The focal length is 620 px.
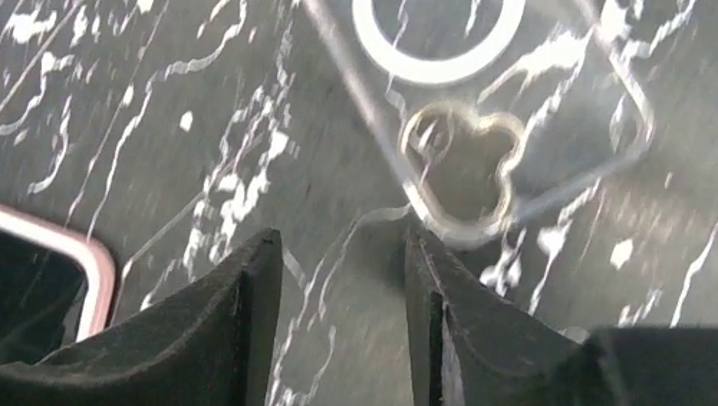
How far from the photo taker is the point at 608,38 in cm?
18.5

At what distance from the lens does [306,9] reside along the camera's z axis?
0.697 feet

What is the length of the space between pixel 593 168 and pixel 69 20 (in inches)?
7.89

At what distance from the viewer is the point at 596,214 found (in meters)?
0.190

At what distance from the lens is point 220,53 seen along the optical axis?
22.2cm

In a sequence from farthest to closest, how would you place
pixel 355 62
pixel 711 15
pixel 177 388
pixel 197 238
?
pixel 197 238 → pixel 355 62 → pixel 711 15 → pixel 177 388

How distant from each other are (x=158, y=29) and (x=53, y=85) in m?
0.051

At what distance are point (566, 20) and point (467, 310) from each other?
12.9cm

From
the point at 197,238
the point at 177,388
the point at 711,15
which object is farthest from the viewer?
the point at 197,238

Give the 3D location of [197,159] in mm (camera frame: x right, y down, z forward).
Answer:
(-59, -16, 227)

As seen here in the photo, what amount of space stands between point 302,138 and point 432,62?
5.2cm

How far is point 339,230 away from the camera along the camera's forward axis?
0.214 metres

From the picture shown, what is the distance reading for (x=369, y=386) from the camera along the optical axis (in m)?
0.214

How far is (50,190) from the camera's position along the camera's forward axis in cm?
24.6

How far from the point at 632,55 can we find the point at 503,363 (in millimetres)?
146

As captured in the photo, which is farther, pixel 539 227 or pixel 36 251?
pixel 36 251

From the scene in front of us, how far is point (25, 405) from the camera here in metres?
0.046

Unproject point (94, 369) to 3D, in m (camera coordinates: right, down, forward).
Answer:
(-0.028, 0.018, 0.068)

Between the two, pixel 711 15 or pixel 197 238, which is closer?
pixel 711 15

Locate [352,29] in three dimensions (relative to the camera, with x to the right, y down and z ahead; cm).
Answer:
(-0.2, -5.9, 20.8)

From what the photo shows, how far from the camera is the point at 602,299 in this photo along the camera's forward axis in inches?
7.52

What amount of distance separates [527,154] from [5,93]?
8.08 inches

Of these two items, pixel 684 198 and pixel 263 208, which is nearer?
pixel 684 198
